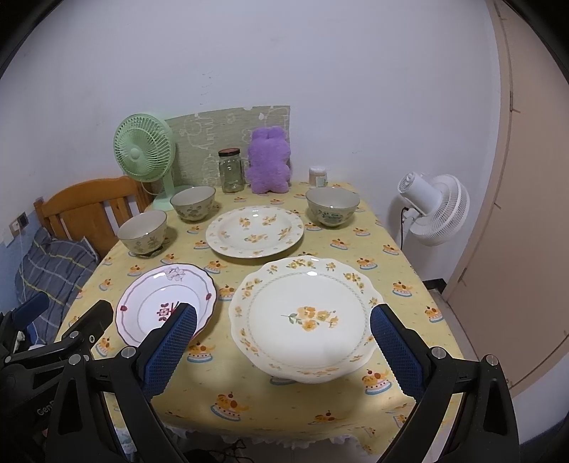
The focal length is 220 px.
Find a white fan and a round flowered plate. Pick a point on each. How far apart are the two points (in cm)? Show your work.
White fan: at (439, 201), depth ~ 61.5 cm
Round flowered plate: at (251, 232), depth ~ 49.2 cm
Difference across the image ~ 63.1 cm
Depth difference = 61.5 - 49.2 = 12.3 cm
Straight-line distance = sqrt(difference across the image**2 + depth difference**2) = sqrt(63.1**2 + 12.3**2) = 64.3 cm
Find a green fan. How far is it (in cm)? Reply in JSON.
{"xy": [143, 143], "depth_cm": 45.2}
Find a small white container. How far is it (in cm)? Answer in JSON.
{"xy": [317, 174], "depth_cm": 67.3}
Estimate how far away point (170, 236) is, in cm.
49.9
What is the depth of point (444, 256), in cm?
105.5
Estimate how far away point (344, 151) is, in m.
0.725
